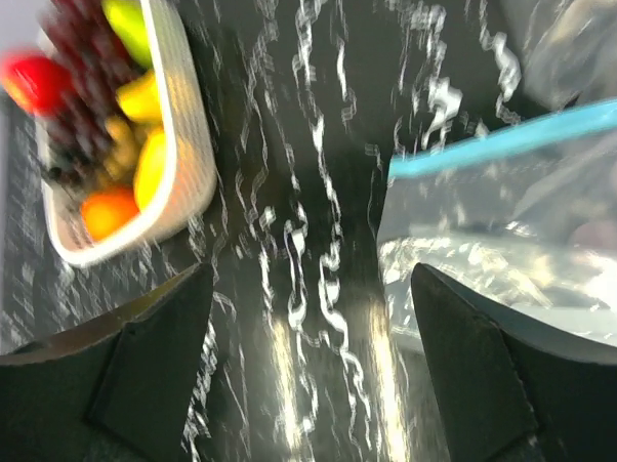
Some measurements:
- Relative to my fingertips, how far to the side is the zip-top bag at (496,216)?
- 105 mm right
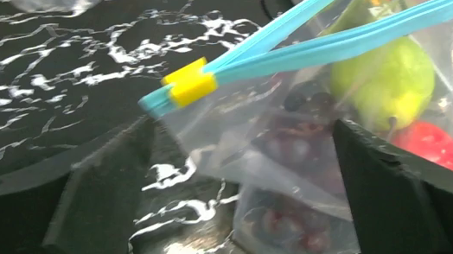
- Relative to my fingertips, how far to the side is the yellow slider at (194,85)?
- 16 mm left
